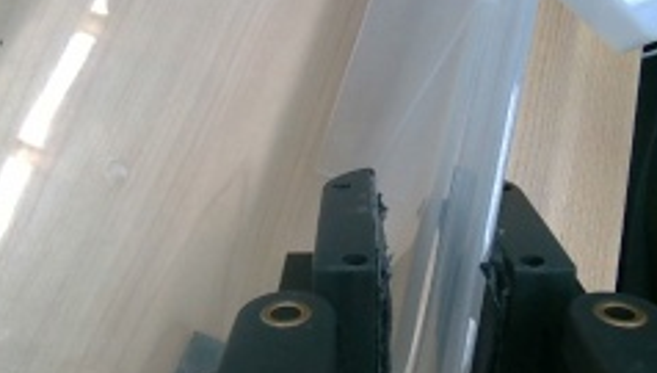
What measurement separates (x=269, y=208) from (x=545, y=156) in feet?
0.31

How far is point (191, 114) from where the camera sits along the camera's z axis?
7.31 inches

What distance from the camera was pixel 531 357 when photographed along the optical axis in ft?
0.26

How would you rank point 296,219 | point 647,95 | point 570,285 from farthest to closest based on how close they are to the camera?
point 647,95, point 296,219, point 570,285

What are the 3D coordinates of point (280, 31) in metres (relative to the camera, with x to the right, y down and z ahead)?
(-0.015, -0.050, 0.202)

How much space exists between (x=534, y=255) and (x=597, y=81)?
160 mm

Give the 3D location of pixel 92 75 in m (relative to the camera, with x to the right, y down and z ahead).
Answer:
(-0.069, -0.032, 0.185)

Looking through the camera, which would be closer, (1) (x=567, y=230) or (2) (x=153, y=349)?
(2) (x=153, y=349)

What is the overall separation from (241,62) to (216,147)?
3.1cm

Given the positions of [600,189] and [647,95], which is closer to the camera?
[600,189]

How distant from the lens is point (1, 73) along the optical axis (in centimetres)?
18.2

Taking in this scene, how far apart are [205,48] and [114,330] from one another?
9.0 centimetres

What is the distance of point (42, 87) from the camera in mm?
182

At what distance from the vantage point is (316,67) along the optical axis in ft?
0.65

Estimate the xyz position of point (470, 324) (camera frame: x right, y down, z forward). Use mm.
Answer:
(20, 19, 82)

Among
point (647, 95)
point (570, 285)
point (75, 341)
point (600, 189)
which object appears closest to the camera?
point (570, 285)

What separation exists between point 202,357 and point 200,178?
0.169ft

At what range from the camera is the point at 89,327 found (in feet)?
0.52

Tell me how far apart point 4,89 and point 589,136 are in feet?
0.61

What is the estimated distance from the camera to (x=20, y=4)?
0.19 m

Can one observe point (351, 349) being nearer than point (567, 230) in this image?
Yes

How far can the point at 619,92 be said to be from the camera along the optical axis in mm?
215

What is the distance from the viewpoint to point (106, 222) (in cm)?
16.9
